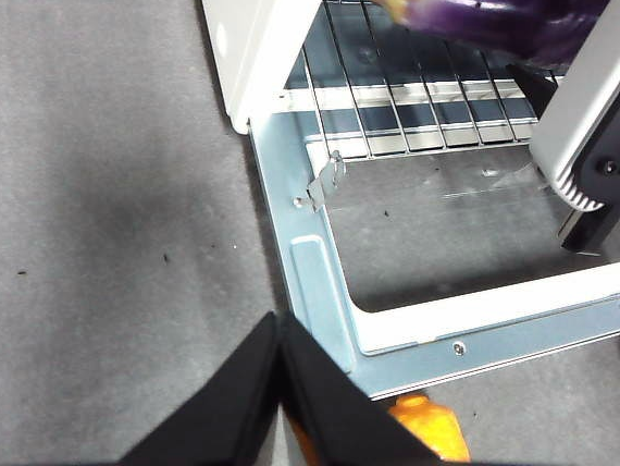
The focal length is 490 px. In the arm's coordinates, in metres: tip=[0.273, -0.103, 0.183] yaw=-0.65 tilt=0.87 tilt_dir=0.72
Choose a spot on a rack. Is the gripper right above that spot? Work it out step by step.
Rack: pixel (403, 96)
Going straight down, the gripper lands at: (212, 401)
Error right in the picture ≈ 0.107 m
Error up in the picture ≈ 0.182 m
Picture right, in the arm's axes = (cos(yaw), sin(yaw)) = (cos(-0.65), sin(-0.65)) = (0.796, -0.605)
Picture up, in the arm's axes = (-sin(yaw), cos(yaw)) = (0.605, 0.796)
Move = error right × picture right + error up × picture up = 0.107 × (0.796, -0.605) + 0.182 × (0.605, 0.796) = (0.195, 0.080) m
New position = tip + move = (0.273, -0.103) + (0.195, 0.080) = (0.468, -0.023) m
Distance to move = √(0.195² + 0.080²) = 0.211 m
Lined up (within 0.02 m)? 0.211 ≥ 0.02, so no
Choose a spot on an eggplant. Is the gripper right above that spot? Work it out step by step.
Eggplant: pixel (490, 9)
Going straight down, the gripper lands at: (212, 401)
Error right in the picture ≈ 0.116 m
Error up in the picture ≈ 0.175 m
Picture right, in the arm's axes = (cos(yaw), sin(yaw)) = (cos(-0.65), sin(-0.65)) = (0.796, -0.605)
Picture up, in the arm's axes = (-sin(yaw), cos(yaw)) = (0.605, 0.796)
Move = error right × picture right + error up × picture up = 0.116 × (0.796, -0.605) + 0.175 × (0.605, 0.796) = (0.198, 0.069) m
New position = tip + move = (0.273, -0.103) + (0.198, 0.069) = (0.471, -0.034) m
Distance to move = √(0.198² + 0.069²) = 0.210 m
Lined up (within 0.02 m)? 0.210 ≥ 0.02, so no
